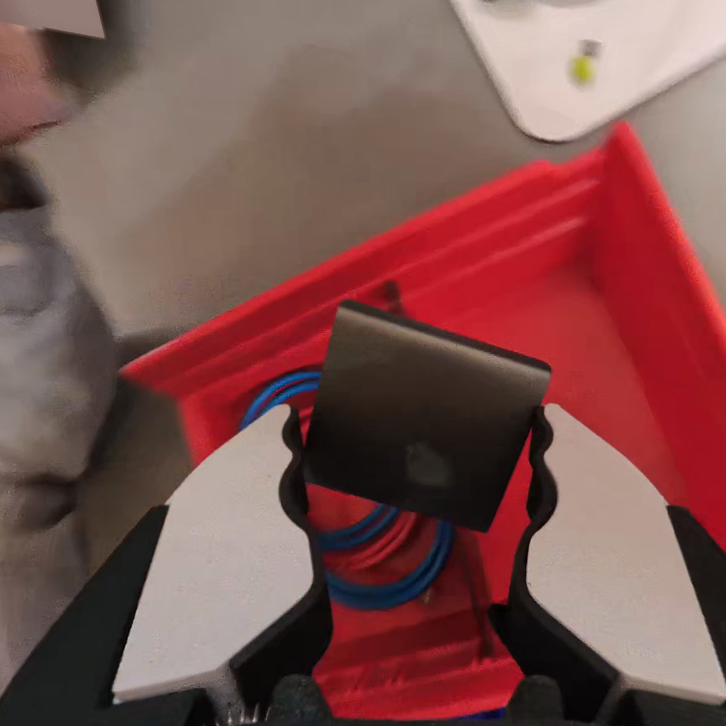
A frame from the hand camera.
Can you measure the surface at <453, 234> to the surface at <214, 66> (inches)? 12 inches
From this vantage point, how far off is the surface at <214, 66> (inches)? 17 inches
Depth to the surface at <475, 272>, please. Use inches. 10 inches
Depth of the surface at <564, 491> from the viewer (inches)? 3 inches
